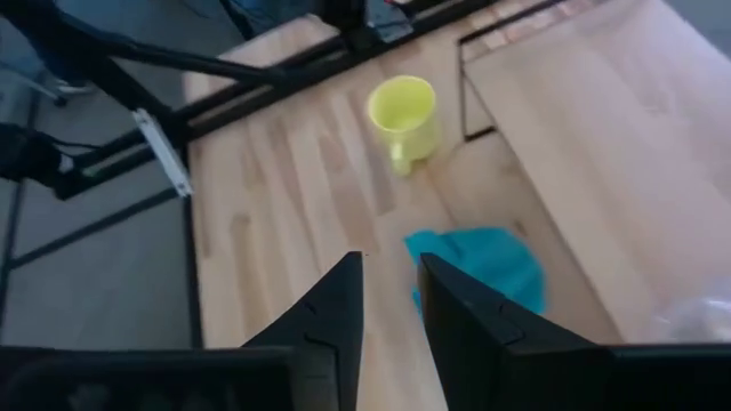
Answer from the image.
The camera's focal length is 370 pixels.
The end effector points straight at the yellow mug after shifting four centimetres to the right and one centimetre up.
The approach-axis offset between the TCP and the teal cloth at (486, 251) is twenty-five centimetres.
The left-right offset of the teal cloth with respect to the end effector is twelve centimetres to the right.
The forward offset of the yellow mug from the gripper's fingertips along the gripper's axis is forty-two centimetres.
